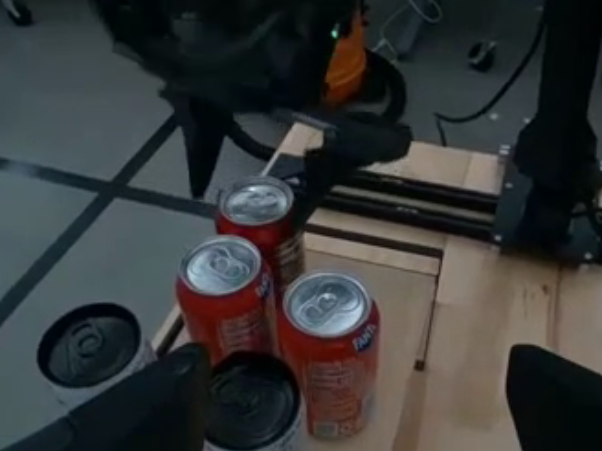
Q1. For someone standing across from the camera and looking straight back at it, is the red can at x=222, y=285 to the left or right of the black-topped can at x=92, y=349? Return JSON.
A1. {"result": "left"}

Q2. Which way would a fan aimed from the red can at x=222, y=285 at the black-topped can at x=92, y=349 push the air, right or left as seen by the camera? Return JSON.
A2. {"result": "left"}

